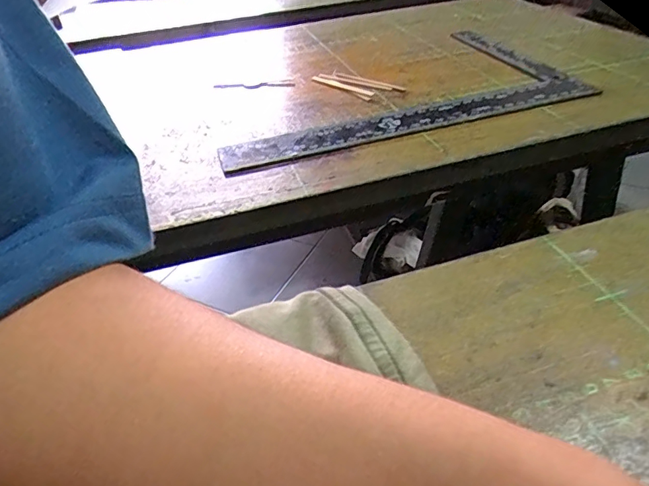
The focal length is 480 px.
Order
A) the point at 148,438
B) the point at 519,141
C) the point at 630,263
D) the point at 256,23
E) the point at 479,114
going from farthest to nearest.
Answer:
the point at 256,23 → the point at 479,114 → the point at 519,141 → the point at 630,263 → the point at 148,438

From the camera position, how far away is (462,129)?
1.196 ft

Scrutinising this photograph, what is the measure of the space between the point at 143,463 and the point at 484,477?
7.8cm

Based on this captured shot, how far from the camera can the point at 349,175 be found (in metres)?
0.323

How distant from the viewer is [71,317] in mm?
135

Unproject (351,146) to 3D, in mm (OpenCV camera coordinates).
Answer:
(20, -70, 350)

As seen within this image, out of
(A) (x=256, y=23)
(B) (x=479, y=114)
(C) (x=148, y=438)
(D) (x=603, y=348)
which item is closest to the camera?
(C) (x=148, y=438)

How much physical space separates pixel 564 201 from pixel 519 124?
7.0 cm

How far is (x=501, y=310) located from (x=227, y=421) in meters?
0.143

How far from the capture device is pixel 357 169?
0.327m

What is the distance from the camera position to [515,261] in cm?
24.2

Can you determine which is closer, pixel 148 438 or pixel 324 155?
pixel 148 438

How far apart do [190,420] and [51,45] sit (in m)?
0.156

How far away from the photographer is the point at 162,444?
11.6 centimetres

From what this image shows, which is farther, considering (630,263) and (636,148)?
(636,148)

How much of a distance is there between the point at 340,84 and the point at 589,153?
22.6 cm

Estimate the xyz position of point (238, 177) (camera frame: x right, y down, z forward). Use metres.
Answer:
(-0.059, -0.045, 0.332)

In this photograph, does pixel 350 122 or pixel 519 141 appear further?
pixel 350 122

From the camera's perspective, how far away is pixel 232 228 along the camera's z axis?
310 mm

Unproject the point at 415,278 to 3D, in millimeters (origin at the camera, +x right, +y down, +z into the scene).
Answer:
(45, 18, 240)

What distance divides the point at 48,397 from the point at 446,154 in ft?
0.945

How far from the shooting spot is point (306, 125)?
1.263ft

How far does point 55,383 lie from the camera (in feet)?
0.406
